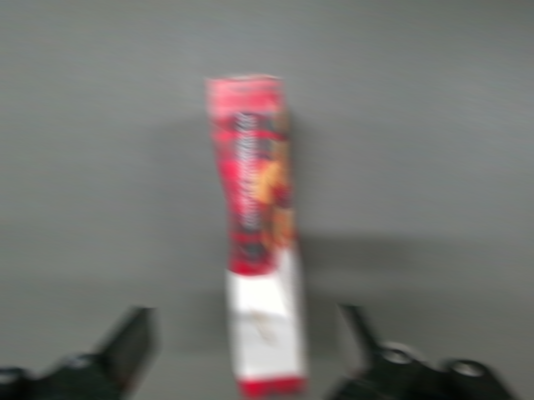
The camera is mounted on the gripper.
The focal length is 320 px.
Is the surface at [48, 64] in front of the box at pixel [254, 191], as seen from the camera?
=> No
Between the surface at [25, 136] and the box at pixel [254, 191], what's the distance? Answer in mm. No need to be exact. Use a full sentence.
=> A string stretched from the surface at [25, 136] to the box at pixel [254, 191] would measure 236 mm.
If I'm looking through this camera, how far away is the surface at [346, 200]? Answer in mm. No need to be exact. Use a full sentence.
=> The range from the camera to the surface at [346, 200] is 291 mm.
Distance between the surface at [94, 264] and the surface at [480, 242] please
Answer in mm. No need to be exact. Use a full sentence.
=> Going straight from the surface at [94, 264] to the surface at [480, 242] covers 359 mm.
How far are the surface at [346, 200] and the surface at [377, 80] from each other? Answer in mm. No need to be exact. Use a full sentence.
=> As the crow flies, the surface at [346, 200] to the surface at [377, 80] is 107 mm.
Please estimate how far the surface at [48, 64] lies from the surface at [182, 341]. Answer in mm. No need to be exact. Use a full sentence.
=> The surface at [48, 64] and the surface at [182, 341] are 278 mm apart.
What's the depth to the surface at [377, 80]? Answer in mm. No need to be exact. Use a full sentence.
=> From the viewpoint of this photo, the surface at [377, 80] is 278 mm away.
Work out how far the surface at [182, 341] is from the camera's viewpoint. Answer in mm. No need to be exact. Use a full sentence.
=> The distance from the camera to the surface at [182, 341] is 310 mm.
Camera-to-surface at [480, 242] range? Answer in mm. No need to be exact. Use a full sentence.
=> The camera is separated from the surface at [480, 242] by 295 mm.
